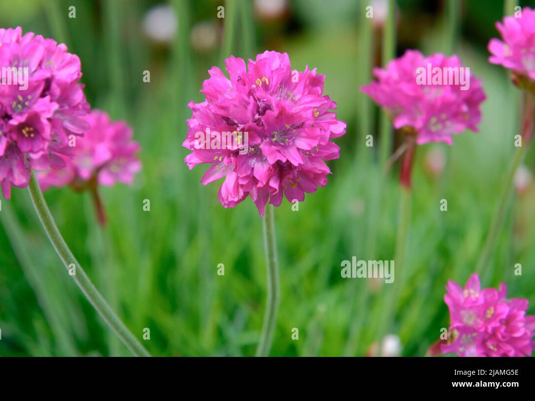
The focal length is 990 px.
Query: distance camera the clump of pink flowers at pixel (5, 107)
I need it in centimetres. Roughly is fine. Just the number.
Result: 14
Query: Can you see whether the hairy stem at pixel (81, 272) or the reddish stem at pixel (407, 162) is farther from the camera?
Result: reddish stem
